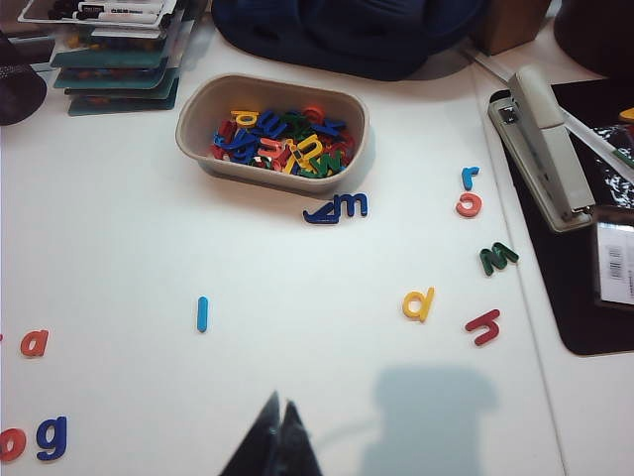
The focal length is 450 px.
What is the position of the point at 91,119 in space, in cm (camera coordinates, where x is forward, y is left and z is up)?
(53.4, 27.3, 13.8)

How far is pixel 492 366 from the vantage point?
0.374 m

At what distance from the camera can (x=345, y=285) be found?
0.416 m

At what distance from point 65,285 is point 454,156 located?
0.409 metres

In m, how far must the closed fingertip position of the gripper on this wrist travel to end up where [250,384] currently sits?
0.306

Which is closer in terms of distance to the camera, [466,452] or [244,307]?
[466,452]

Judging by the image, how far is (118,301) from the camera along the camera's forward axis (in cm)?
42.8

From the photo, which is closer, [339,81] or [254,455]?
[254,455]

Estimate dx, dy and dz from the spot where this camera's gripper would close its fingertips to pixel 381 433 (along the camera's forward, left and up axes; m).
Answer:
(0.263, -0.056, -0.119)

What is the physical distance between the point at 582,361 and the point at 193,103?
43.2cm

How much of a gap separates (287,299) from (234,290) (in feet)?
0.172

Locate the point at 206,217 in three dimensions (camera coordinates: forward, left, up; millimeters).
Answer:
(461, 119, 19)

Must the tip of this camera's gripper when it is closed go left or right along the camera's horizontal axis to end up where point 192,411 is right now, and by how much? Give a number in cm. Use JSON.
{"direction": "left", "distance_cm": 10.0}

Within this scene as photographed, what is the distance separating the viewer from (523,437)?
1.145ft

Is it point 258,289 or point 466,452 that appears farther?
point 258,289

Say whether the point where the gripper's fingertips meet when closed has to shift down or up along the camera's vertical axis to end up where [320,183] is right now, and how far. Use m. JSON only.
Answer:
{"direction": "up", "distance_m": 0.085}

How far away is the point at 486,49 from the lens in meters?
0.516

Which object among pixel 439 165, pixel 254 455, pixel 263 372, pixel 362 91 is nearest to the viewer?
pixel 254 455

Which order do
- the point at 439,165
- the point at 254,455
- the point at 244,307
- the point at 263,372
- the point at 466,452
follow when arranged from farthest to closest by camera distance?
the point at 439,165 > the point at 244,307 > the point at 263,372 > the point at 466,452 > the point at 254,455

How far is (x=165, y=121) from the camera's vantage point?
52.3cm

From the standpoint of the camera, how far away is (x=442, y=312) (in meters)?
0.397

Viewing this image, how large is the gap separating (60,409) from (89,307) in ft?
0.295

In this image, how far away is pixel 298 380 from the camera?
0.382m

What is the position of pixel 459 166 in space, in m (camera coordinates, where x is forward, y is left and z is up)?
(0.464, -0.140, 0.072)

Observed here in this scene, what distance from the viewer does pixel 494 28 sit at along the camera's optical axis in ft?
1.606

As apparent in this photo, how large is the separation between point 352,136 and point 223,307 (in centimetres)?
21.8

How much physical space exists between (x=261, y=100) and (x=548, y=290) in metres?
0.343
